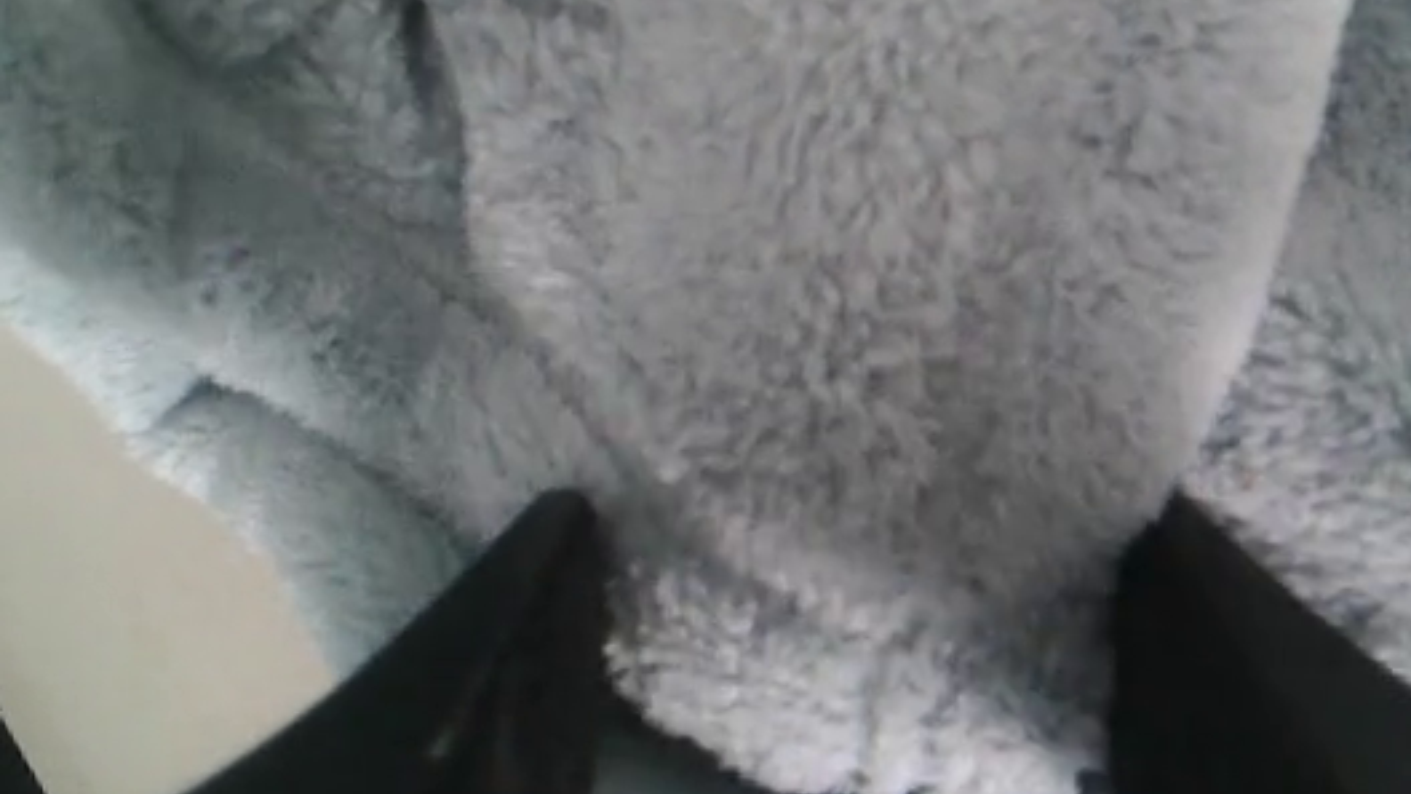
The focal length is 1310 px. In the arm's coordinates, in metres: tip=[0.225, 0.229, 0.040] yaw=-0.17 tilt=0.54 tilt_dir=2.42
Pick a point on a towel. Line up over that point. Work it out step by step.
Towel: at (859, 110)
Spot straight below the gripper: (845, 578)
Error right in the image ≈ 0.007 m
Error up in the image ≈ 0.043 m
Image right, in the arm's axes = (cos(yaw), sin(yaw)) = (cos(-0.17), sin(-0.17)) = (0.986, -0.169)
Image up, in the arm's axes = (-sin(yaw), cos(yaw)) = (0.169, 0.986)
Move = error right · image right + error up · image up = 0.007 · (0.986, -0.169) + 0.043 · (0.169, 0.986) = (0.014, 0.041) m
Target = tip + move = (0.225, 0.229) + (0.014, 0.041) = (0.239, 0.270) m
Distance to move = √(0.014² + 0.041²) = 0.043 m
Lined up before moving (within 0.02 m)? 0.043 ≥ 0.02, so no
